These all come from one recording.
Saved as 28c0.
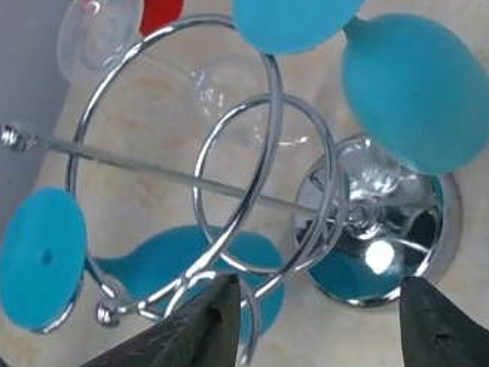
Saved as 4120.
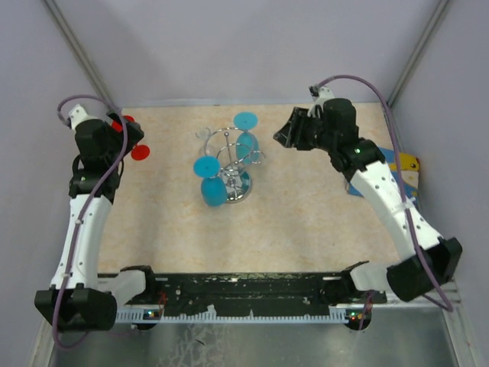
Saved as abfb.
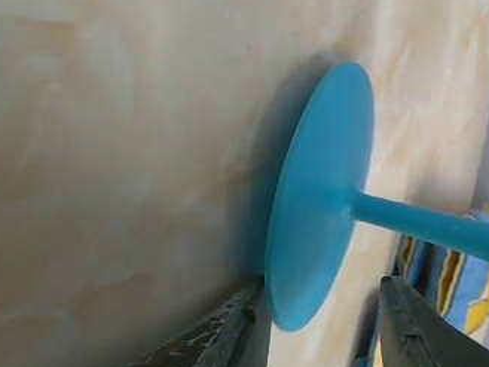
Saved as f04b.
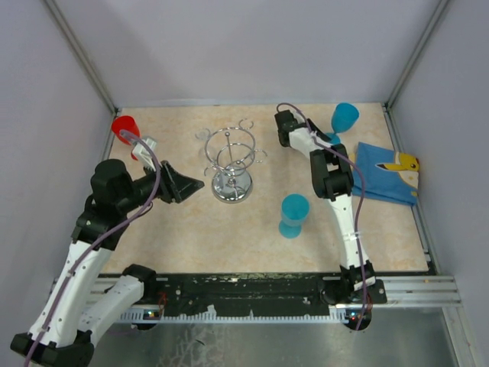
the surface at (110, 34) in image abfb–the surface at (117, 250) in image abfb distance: 3.7 centimetres
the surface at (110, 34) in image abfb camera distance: 9.2 centimetres
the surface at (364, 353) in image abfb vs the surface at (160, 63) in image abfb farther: the surface at (364, 353) in image abfb
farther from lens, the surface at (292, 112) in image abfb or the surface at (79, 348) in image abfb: the surface at (292, 112) in image abfb
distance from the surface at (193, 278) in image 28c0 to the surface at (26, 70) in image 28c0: 66.6 centimetres
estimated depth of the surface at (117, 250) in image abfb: 10.6 centimetres
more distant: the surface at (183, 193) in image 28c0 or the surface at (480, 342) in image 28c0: the surface at (183, 193) in image 28c0
